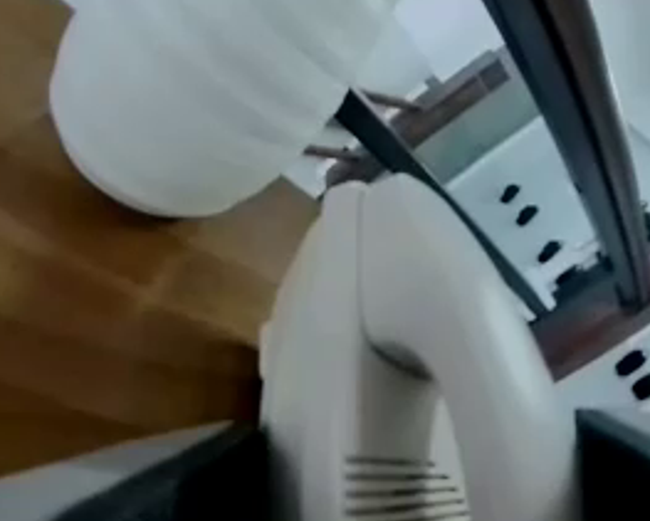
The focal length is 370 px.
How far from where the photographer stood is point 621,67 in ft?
9.89

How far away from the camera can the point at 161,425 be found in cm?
14.3

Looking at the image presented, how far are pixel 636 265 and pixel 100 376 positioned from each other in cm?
94.5

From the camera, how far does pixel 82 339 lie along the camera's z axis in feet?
0.46

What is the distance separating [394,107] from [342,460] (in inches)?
97.49

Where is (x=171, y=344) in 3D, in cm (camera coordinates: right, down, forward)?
(-7.1, 3.8, 17.0)

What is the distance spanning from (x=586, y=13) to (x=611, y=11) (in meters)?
4.21

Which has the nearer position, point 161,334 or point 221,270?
point 161,334

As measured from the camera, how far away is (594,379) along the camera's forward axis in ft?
9.09

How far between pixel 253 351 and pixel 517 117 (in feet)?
15.09

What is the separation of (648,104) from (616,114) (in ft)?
14.37

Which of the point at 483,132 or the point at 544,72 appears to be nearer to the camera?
the point at 544,72

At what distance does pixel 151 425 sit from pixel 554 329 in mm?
1155

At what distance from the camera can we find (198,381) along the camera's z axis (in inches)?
6.65

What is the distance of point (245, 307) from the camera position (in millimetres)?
225

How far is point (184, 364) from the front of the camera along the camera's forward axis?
0.17m

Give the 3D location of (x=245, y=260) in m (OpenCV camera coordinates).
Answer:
(-0.053, 0.000, 0.254)

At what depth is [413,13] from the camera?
11.049 ft

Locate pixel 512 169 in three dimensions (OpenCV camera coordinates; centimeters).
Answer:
(230.9, -115.0, 413.6)

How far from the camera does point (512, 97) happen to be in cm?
361.7

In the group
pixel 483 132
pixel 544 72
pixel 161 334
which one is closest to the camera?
pixel 161 334

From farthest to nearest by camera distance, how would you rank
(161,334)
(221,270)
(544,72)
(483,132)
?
(483,132) → (544,72) → (221,270) → (161,334)

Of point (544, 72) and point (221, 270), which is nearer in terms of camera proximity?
point (221, 270)
